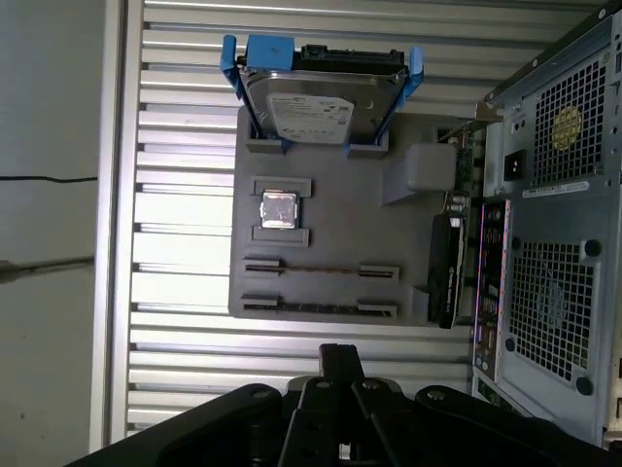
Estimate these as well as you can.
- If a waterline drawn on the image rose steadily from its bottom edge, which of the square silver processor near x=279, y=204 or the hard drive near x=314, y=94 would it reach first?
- the square silver processor
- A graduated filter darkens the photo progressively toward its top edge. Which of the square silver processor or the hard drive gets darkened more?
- the hard drive
